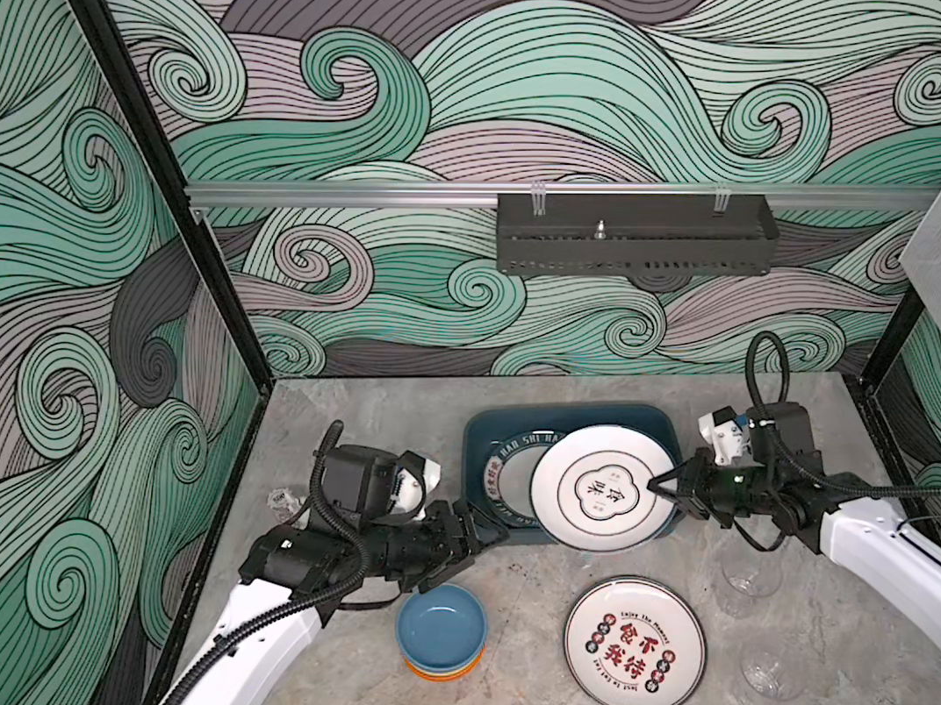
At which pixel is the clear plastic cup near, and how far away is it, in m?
(768, 673), 0.873 m
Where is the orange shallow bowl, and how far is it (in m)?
(441, 677), 0.811 m
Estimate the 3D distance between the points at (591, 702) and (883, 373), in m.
0.876
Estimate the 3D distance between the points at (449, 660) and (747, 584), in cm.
45.7
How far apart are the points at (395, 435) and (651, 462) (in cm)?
51.4
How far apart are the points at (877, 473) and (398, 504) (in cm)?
85.4
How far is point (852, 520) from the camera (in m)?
0.589
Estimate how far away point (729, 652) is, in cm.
89.9
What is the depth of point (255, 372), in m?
1.239
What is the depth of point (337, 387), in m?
1.243
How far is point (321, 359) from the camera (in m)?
1.258
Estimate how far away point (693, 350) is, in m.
1.246
